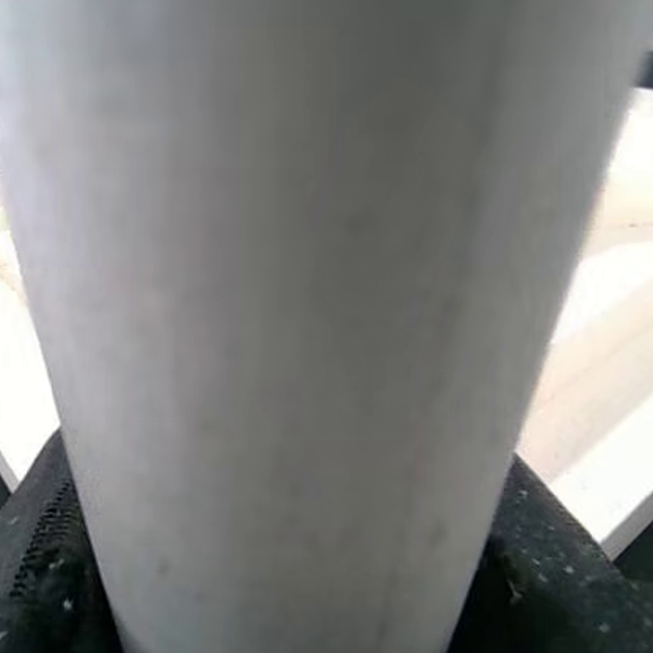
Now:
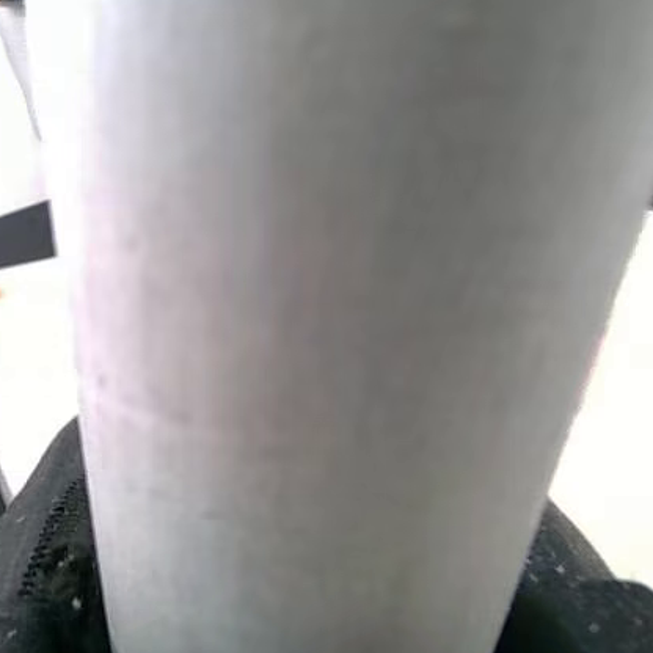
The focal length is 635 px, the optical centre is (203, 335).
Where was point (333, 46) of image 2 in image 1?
out of view
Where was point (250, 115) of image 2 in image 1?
out of view
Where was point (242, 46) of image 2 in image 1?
out of view
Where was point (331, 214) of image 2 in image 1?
out of view
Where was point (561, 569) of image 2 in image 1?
on the gripper
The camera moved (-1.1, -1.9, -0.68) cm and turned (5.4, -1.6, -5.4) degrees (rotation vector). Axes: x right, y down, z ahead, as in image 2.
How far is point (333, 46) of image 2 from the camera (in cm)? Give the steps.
Same point in image 1: out of view, so can't triangulate
Estimated depth: about 3.6 cm
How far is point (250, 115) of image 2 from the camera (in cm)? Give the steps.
Same point in image 1: out of view, so can't triangulate
Estimated depth: about 3.9 cm
